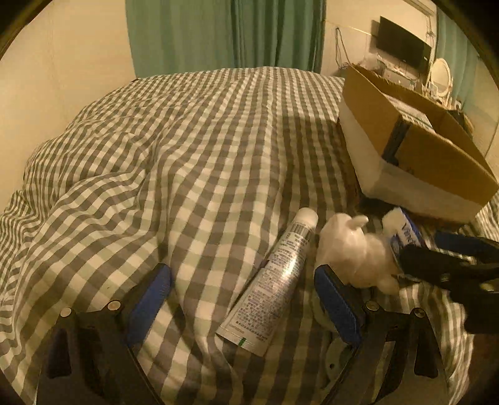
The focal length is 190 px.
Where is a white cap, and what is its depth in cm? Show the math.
Pixel: (307, 216)
Endpoints: (296, 213), (318, 220)
Apparent size = √((318 − 296)² + (220 − 213)²) = 23 px
Real size ≈ 1.9 cm
Distance = focal length × real size / apparent size = 190 × 1.9 / 23 = 15.7 cm
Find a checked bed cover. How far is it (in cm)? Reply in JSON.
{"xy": [186, 156], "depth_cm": 18.7}
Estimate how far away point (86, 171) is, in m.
0.168
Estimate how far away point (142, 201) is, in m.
0.166
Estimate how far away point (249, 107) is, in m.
0.266
